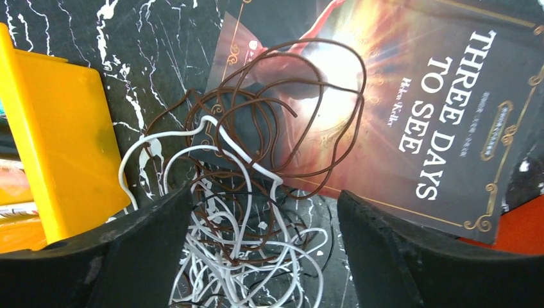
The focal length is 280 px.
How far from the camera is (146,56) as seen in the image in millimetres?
195

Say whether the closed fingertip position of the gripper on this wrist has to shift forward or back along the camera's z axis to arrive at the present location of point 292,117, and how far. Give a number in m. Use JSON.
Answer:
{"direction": "forward", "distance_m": 0.034}

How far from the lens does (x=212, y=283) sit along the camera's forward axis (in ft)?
0.73

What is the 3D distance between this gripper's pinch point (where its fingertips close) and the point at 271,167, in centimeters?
4.0

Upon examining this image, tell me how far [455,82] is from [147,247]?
19.7 cm

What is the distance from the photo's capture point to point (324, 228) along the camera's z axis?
0.685ft

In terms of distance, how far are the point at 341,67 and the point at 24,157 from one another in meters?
0.18

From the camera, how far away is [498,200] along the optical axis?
18.2 centimetres

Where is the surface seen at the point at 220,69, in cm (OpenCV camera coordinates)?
(-3.1, -5.7, 18.2)

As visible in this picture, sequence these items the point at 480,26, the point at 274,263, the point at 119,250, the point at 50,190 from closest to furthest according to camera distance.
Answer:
the point at 119,250
the point at 50,190
the point at 480,26
the point at 274,263

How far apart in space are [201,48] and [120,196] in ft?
0.39

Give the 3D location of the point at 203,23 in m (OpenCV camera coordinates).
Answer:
(-0.043, -0.091, 0.188)

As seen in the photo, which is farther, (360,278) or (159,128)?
(159,128)

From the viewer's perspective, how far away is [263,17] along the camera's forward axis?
17.7 cm

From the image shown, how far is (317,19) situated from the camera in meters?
0.17

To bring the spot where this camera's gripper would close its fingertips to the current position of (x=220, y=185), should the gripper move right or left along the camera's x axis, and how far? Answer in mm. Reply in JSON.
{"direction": "left", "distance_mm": 32}

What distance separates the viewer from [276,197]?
20.6 centimetres

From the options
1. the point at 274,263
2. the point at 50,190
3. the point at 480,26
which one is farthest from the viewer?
the point at 274,263

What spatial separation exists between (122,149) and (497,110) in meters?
0.26

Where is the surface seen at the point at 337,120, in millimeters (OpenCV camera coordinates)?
(46, -24, 182)

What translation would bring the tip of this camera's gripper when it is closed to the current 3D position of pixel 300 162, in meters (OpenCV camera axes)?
(0.025, -0.014, 0.037)

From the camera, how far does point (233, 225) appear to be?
8.22 inches

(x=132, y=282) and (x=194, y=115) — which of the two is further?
(x=194, y=115)

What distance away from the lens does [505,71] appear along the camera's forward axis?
0.17 m

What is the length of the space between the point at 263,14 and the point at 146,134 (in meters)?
0.12

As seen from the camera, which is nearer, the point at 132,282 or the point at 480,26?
the point at 132,282

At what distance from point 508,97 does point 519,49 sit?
0.03 meters
